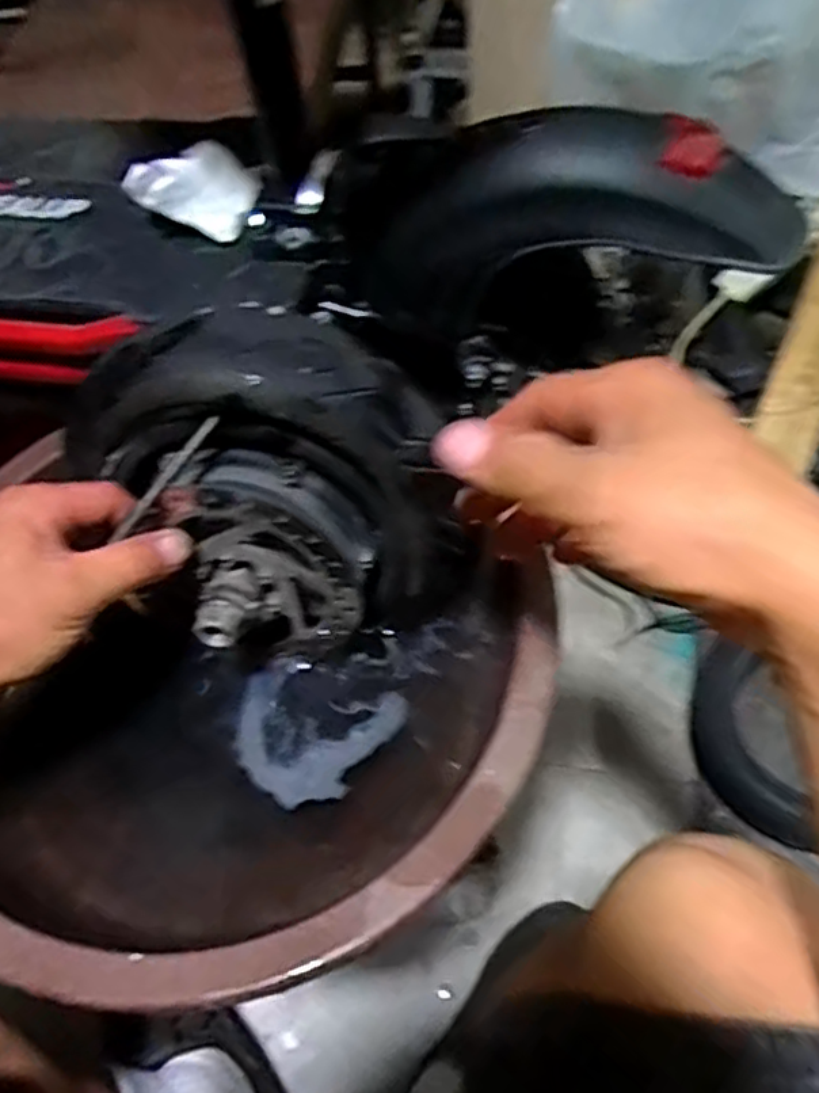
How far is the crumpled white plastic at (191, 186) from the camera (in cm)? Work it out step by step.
Endpoints: (129, 167), (247, 221)
Real span ≈ 8.9 cm
Span in the image = √((247 − 129)² + (221 − 167)²) = 130 px
Focal length ≈ 820 px
Distance from the camera = focal length × real span / span in the image = 820 × 8.9 / 130 = 56.1 cm
